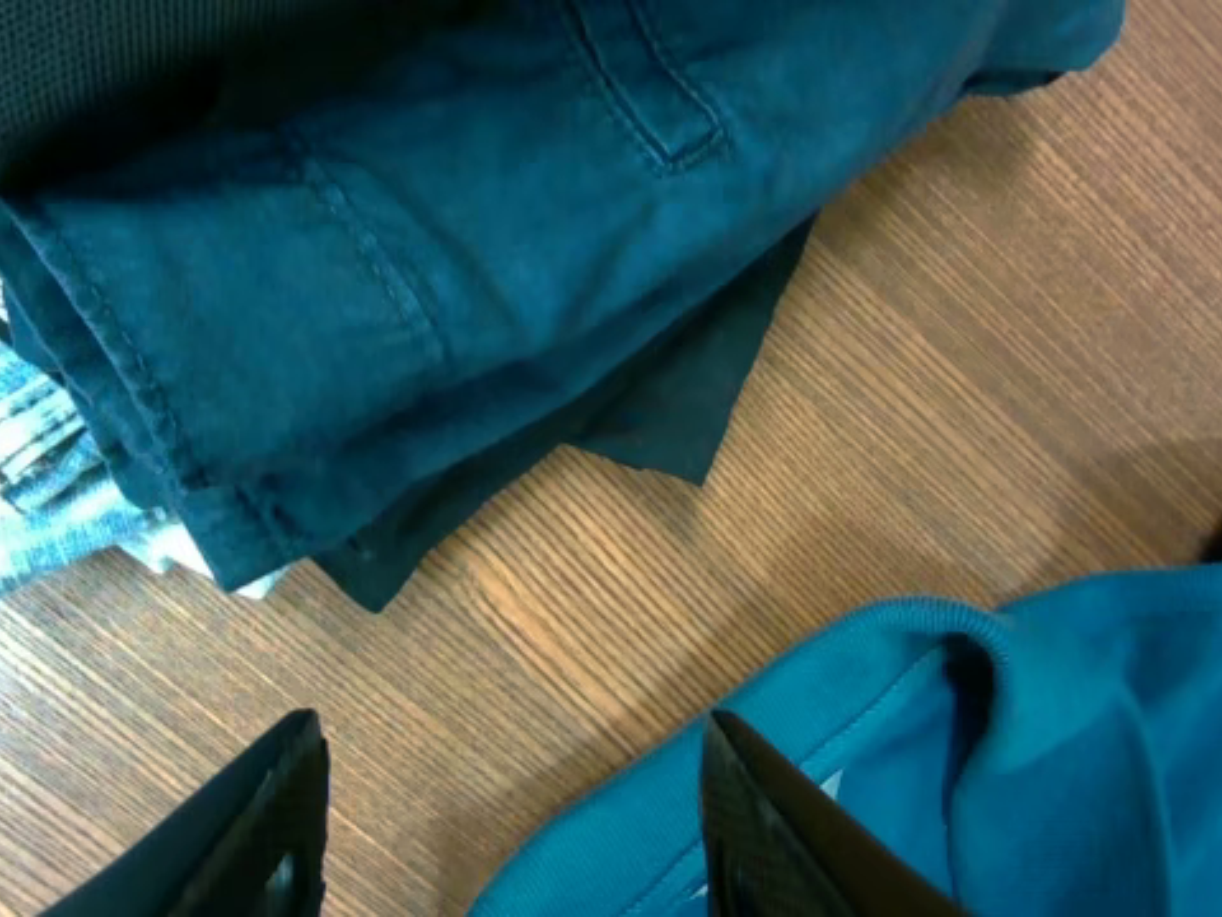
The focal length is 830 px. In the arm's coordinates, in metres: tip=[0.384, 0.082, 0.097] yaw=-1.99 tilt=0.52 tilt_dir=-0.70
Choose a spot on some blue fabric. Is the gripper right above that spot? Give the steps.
Blue fabric: at (1075, 739)
Going straight down, the gripper lands at: (447, 614)
Error right in the image ≈ 0.152 m
Error up in the image ≈ -0.029 m
Image right, in the arm's axes = (cos(yaw), sin(yaw)) = (cos(-1.99), sin(-1.99)) = (-0.407, -0.913)
Image up, in the arm's axes = (-sin(yaw), cos(yaw)) = (0.913, -0.407)
Move = error right × image right + error up × image up = 0.152 × (-0.407, -0.913) + (-0.029) × (0.913, -0.407) = (-0.088, -0.127) m
Target = tip + move = (0.384, 0.082) + (-0.088, -0.127) = (0.296, -0.045) m
Length of the move = √((-0.088)² + (-0.127)²) = 0.155 m
Lined up (within 0.02 m)? 0.155 ≥ 0.02, so no
